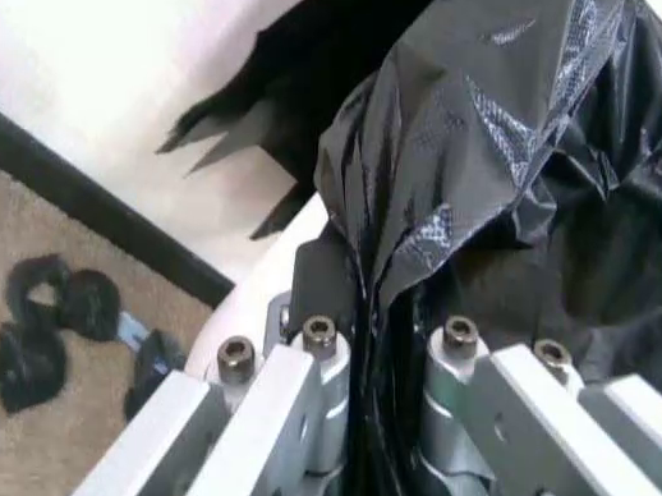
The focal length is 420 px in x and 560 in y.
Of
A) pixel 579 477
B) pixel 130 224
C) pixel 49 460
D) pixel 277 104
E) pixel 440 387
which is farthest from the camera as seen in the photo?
pixel 130 224

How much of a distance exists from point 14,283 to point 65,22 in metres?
0.196

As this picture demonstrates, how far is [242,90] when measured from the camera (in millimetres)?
271

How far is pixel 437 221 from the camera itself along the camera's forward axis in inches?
3.94

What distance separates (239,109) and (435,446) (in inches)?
9.01

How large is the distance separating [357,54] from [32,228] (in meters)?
0.365

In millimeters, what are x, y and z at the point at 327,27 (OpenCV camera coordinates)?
(-2, -95, 235)

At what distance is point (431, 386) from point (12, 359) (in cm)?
42.1

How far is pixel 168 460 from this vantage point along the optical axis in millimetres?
65

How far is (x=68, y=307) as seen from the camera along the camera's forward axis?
1.380 feet

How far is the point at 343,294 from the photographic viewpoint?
0.098m

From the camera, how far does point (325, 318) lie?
8.9 cm

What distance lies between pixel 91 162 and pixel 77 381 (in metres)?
0.164

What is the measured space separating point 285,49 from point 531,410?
0.725ft

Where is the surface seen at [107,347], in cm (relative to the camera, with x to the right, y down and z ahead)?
(-24.1, 8.0, 44.4)

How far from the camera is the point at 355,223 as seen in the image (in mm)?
109

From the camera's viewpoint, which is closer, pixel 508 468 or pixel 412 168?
pixel 508 468

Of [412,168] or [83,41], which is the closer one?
[412,168]

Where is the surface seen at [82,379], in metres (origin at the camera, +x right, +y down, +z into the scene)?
(-0.250, 0.099, 0.414)

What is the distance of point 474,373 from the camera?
80mm

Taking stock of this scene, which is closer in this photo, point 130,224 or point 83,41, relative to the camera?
point 83,41

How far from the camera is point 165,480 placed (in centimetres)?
6.6

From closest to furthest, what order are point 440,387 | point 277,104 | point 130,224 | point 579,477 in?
point 579,477
point 440,387
point 277,104
point 130,224
